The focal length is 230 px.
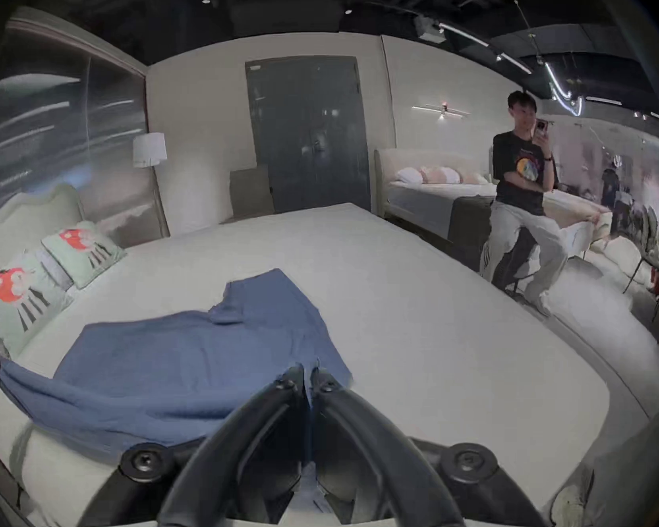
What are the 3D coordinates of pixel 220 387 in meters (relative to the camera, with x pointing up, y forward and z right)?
(-0.171, 0.256, -0.148)

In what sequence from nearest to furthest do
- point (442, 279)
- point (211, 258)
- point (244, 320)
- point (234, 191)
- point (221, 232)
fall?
point (244, 320)
point (442, 279)
point (211, 258)
point (221, 232)
point (234, 191)

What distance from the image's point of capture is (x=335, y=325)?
0.376 meters

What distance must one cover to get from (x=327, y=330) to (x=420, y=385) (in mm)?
172

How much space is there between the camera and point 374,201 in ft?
10.140

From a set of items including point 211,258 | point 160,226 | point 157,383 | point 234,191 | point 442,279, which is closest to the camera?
point 157,383

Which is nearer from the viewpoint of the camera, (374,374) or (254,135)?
(374,374)

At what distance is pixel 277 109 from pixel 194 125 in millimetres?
1049

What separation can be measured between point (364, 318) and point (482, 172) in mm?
4165

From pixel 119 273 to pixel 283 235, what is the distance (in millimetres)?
798

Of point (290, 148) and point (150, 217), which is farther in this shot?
point (290, 148)

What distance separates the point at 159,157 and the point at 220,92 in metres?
1.197

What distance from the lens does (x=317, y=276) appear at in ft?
1.781

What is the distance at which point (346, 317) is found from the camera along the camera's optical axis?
0.395 meters

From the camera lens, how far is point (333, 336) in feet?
1.149

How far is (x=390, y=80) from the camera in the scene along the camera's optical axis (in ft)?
7.848

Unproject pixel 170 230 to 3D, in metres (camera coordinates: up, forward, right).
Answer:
(0.469, 2.525, -2.126)

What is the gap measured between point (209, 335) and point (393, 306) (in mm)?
343

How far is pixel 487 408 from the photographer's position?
0.197m

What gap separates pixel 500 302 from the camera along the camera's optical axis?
0.381m

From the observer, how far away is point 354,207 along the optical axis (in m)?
1.276

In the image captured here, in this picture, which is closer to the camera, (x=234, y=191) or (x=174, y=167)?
(x=234, y=191)

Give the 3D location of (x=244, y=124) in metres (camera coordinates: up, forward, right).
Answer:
(1.714, 2.308, -1.002)
